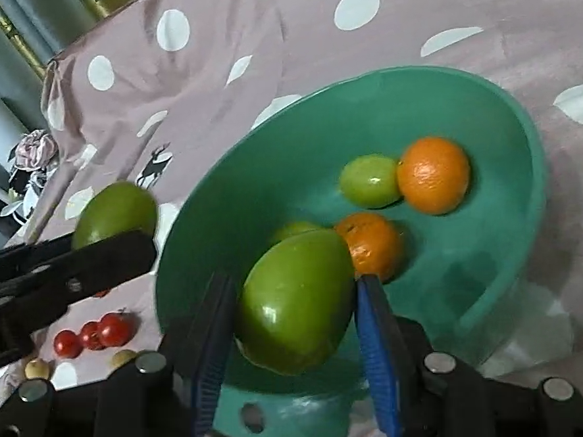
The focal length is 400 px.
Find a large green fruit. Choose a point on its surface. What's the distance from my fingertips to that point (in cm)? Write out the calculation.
Where the fingertips would meet: at (302, 296), depth ≈ 12.9 cm
Large green fruit: at (297, 296), depth ≈ 10.3 cm
Forward = object depth − fingertip depth = 10.3 − 12.9 = -2.6 cm
Right of the fingertips ≈ -0.1 cm
Down from the fingertips ≈ -0.7 cm
Distance = √(forward² + right² + down²) = √((-2.6)² + (-0.1)² + (-0.7)²) = 2.7 cm
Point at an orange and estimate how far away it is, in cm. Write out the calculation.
Position in the image: (433, 166)
Opposite edges: (416, 209), (450, 141)
Size in pixels = √((450 − 416)² + (209 − 141)²) = 76 px
Physical size ≈ 4.4 cm
Distance from the camera = focal length × physical size / size in pixels = 400 × 4.4 / 76 = 23.2 cm
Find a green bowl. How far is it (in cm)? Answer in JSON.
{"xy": [279, 175], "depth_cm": 28.4}
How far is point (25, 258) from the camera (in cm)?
16.2
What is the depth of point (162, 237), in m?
0.361
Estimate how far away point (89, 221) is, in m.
0.154
